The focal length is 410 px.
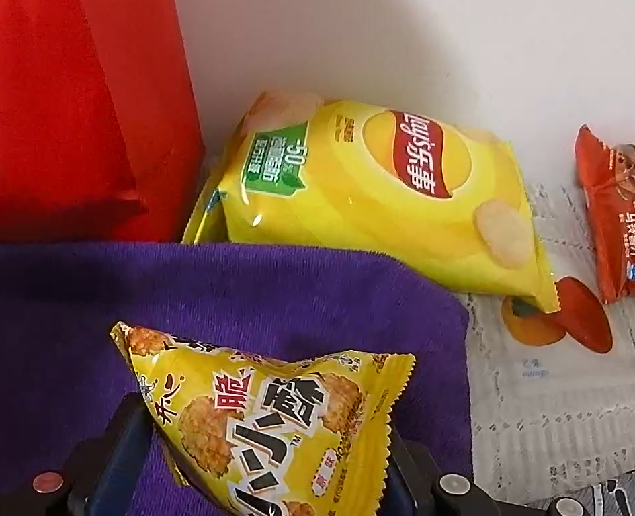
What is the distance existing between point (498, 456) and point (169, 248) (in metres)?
0.167

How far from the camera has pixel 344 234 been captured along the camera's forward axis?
0.180 m

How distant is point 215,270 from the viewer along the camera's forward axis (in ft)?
0.550

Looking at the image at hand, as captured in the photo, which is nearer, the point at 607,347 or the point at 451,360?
the point at 451,360

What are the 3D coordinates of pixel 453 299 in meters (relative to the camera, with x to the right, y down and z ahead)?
(0.059, 0.017, 0.172)

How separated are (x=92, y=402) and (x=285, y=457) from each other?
0.120 metres

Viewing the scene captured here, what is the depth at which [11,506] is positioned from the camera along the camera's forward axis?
1.93 inches

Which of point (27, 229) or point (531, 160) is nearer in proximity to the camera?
point (27, 229)

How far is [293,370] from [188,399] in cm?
2.5

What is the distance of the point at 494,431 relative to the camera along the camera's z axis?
159 millimetres

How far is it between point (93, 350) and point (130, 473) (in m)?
0.108

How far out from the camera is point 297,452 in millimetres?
75

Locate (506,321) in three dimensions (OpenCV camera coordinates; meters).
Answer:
(0.100, 0.031, 0.199)

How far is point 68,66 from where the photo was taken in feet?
0.350

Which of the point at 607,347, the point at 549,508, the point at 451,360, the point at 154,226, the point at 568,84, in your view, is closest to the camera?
the point at 549,508

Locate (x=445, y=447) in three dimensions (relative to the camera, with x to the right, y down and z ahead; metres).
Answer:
(0.044, 0.061, 0.122)

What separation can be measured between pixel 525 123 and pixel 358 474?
0.278 meters

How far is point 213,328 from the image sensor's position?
0.569 feet

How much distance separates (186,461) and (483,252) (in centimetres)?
15.9

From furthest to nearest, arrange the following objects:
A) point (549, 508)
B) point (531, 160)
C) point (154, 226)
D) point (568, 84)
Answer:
point (531, 160), point (568, 84), point (154, 226), point (549, 508)

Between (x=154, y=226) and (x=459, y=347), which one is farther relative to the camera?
(x=154, y=226)

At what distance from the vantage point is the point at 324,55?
9.14 inches

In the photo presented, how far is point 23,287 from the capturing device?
0.562 feet
